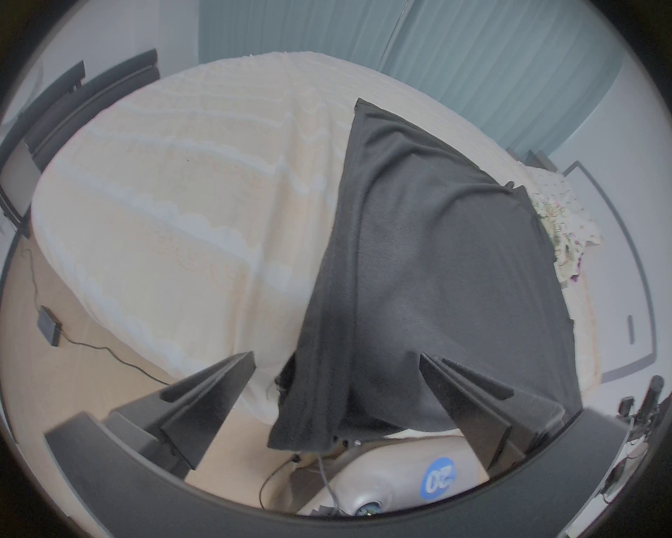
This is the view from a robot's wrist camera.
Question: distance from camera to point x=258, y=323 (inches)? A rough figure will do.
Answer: About 4 inches from the camera.

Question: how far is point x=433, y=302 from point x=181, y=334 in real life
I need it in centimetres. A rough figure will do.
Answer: Roughly 16 centimetres in a straight line.

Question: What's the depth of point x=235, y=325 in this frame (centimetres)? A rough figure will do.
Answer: 9 centimetres, roughly.

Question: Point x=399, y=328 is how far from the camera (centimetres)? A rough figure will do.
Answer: I'd say 11 centimetres.

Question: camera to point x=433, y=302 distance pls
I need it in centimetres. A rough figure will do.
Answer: Somewhere near 12 centimetres.

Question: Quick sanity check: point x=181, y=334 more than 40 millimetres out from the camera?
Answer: Yes.

